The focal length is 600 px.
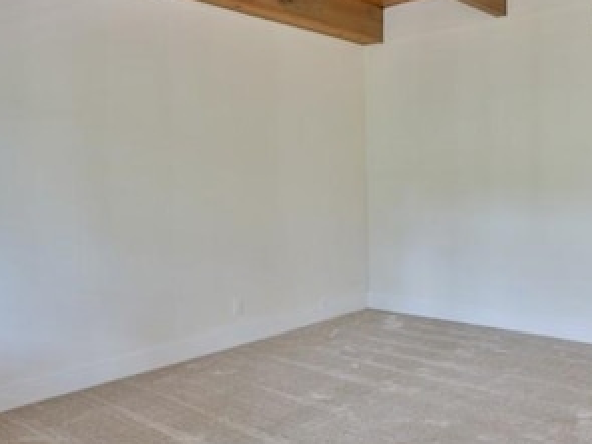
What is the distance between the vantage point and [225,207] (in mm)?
4538

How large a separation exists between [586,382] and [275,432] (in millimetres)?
1828

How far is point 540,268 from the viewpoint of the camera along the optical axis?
440 cm

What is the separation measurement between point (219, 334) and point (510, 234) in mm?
2349

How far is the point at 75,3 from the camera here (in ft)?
12.4

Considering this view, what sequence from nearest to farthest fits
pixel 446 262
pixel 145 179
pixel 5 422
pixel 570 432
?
pixel 570 432 → pixel 5 422 → pixel 145 179 → pixel 446 262

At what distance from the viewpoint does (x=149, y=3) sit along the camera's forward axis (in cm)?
407

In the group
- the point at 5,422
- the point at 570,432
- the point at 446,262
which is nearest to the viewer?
the point at 570,432

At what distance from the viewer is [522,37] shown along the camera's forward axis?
4.35 metres

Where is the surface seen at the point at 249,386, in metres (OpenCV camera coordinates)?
(-0.25, 0.97, 3.69)

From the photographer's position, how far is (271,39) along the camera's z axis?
15.6 ft

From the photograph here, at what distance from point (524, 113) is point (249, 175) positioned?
219 centimetres

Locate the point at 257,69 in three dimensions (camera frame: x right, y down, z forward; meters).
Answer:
(-0.27, -1.19, 4.68)

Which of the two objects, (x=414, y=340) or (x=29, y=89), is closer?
(x=29, y=89)

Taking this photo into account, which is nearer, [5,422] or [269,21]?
[5,422]

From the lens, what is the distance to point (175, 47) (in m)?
4.21

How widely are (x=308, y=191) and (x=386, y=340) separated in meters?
1.42

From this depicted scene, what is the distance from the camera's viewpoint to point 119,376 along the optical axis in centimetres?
402

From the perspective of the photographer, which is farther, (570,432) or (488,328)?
(488,328)

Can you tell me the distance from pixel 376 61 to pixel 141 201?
2.55 metres

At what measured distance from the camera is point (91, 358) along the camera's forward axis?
393cm

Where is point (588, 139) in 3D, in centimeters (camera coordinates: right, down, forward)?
(214, -60, 405)

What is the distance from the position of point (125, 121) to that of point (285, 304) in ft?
6.21
